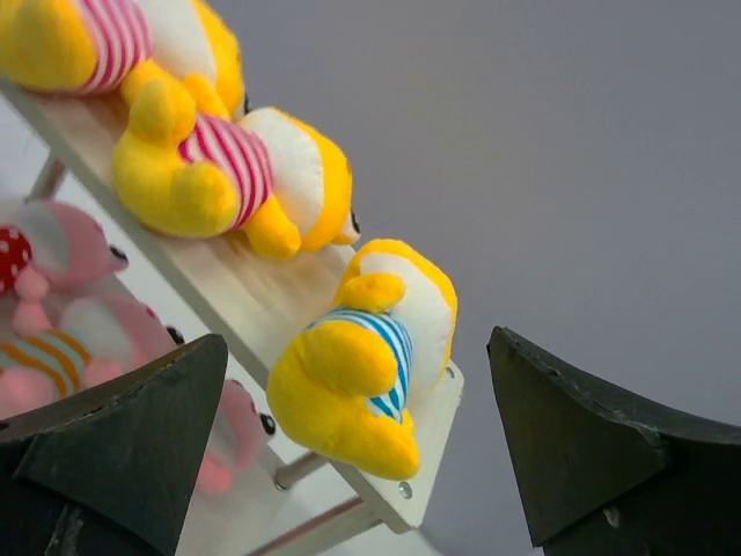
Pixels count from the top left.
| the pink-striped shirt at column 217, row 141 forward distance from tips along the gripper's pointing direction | 6.4 inches. |
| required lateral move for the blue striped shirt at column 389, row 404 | Right. |
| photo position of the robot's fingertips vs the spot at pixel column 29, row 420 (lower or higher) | Higher. |
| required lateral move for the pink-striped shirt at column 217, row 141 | Left. |
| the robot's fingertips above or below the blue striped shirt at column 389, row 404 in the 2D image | Above. |
